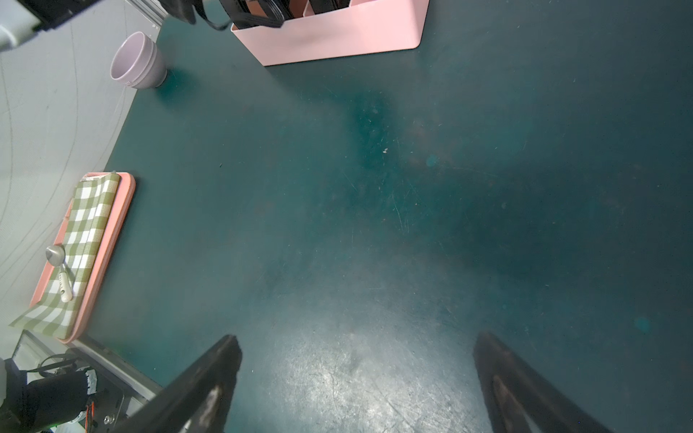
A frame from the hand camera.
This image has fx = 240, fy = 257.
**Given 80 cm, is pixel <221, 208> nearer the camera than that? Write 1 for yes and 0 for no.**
1

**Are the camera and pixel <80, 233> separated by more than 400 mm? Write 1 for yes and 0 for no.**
1

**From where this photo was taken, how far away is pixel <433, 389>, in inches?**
8.8 in.

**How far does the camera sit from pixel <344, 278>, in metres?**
0.285 m.

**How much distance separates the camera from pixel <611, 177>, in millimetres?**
216 mm.

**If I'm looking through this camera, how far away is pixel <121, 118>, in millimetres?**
619 mm.

